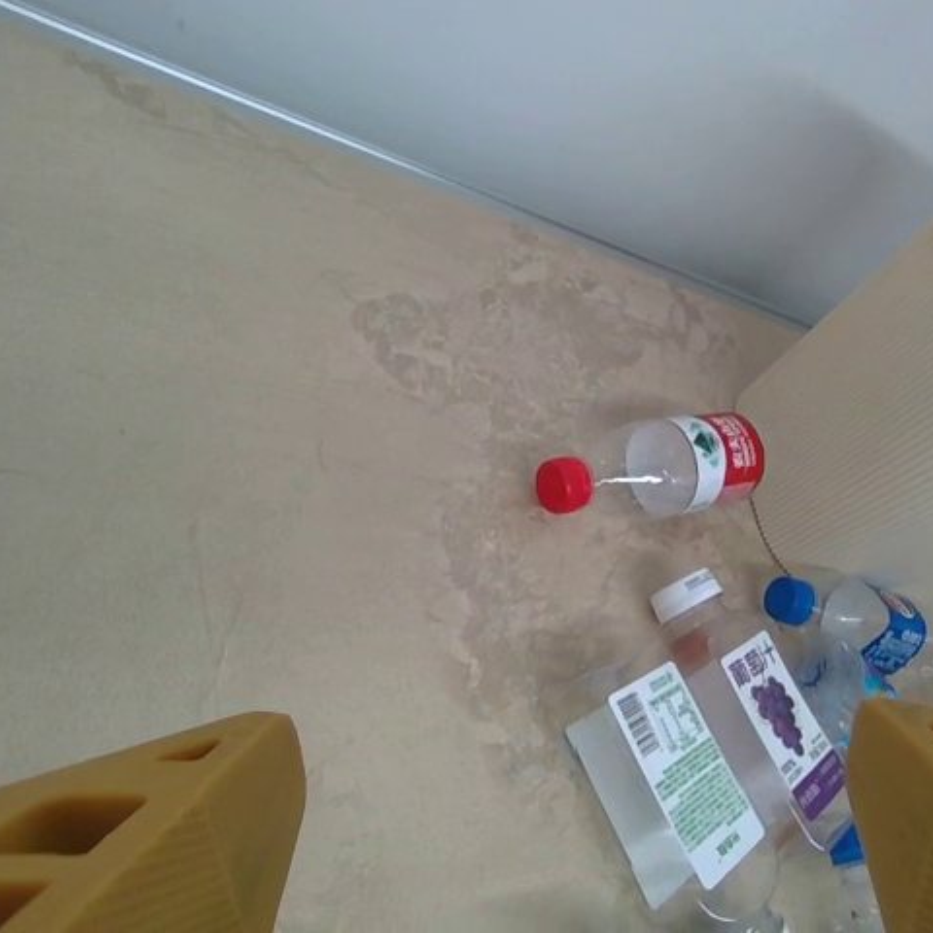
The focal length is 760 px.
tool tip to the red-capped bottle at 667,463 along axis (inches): 13.7
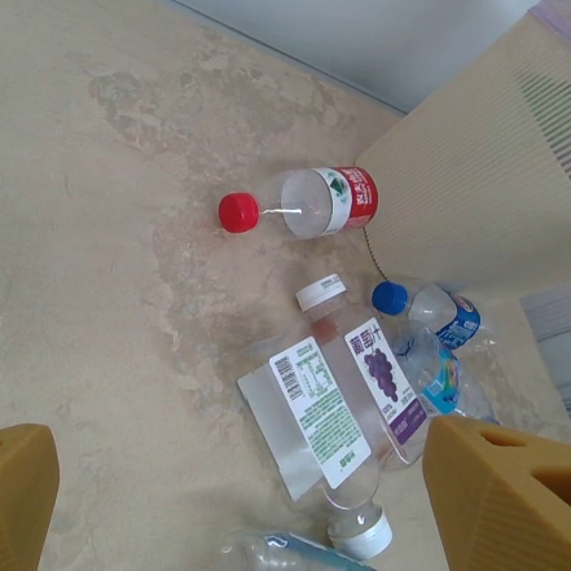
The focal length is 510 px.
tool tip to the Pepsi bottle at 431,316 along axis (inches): 13.6
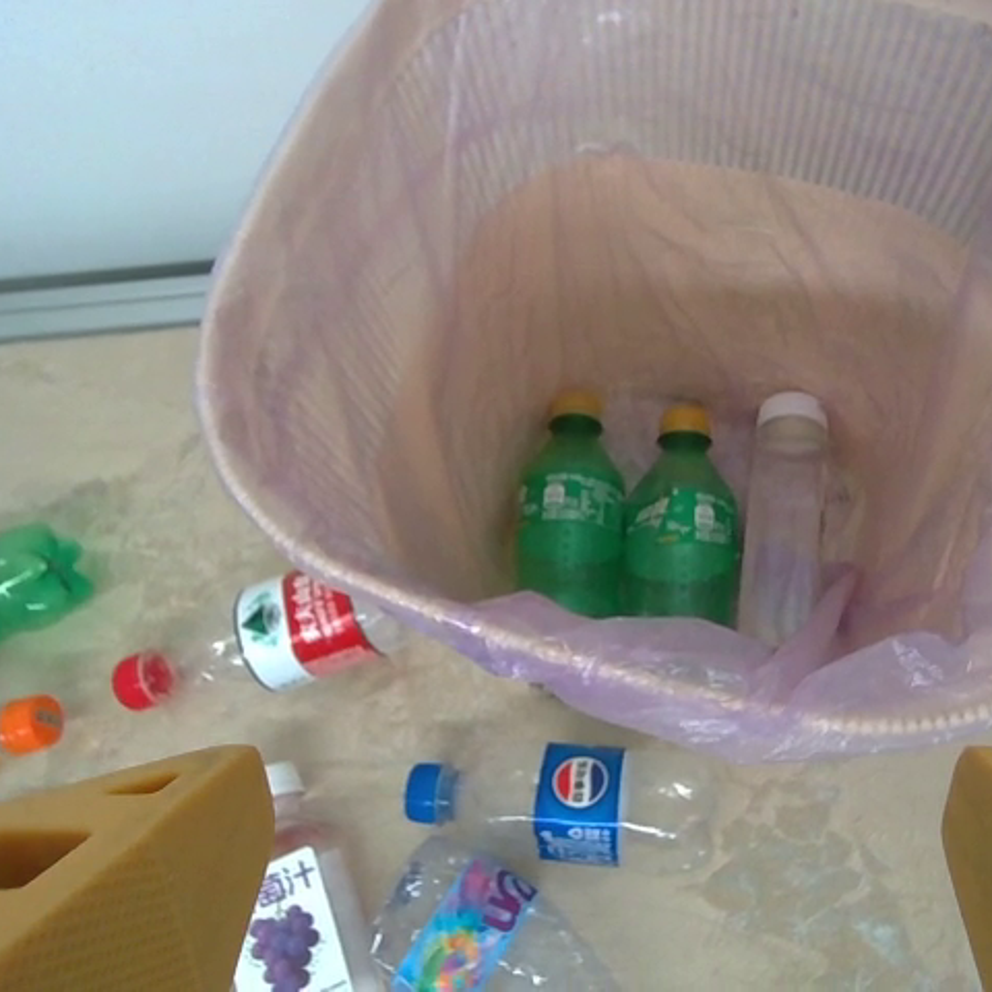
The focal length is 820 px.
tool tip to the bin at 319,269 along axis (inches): 7.3
